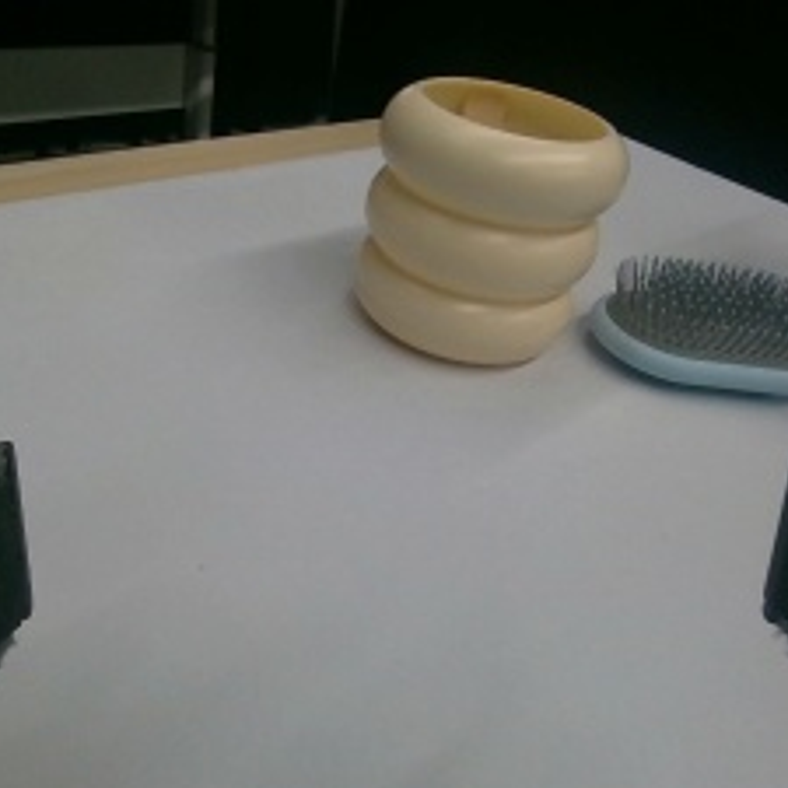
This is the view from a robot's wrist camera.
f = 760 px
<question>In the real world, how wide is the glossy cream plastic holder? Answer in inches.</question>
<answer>3.8</answer>
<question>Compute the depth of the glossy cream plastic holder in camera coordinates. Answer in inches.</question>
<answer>11.1</answer>
